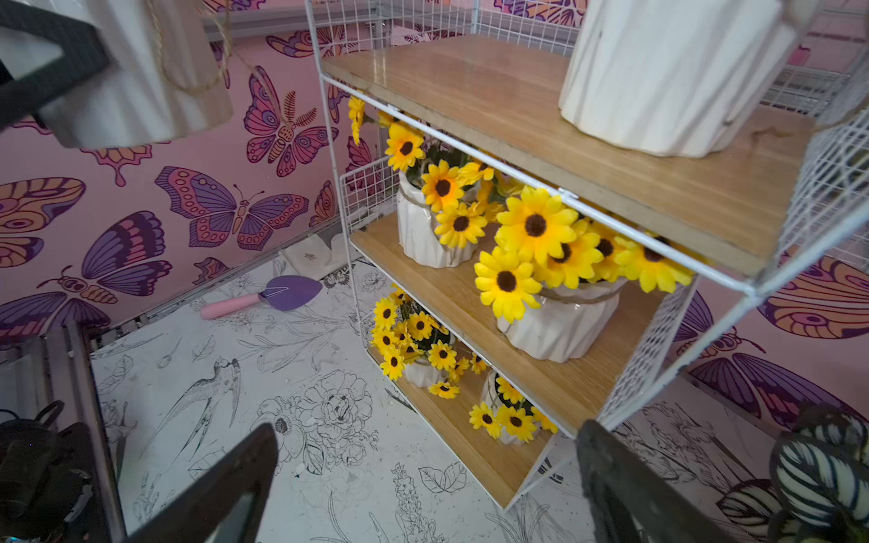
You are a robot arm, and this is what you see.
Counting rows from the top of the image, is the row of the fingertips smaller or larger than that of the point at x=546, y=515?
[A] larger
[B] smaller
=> [B]
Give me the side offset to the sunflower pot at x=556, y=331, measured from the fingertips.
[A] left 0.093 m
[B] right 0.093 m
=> [B]
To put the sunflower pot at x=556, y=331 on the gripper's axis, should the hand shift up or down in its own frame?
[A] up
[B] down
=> [B]
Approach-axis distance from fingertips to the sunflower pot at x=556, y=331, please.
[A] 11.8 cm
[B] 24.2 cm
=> [A]
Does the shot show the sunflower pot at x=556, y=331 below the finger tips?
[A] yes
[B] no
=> [B]
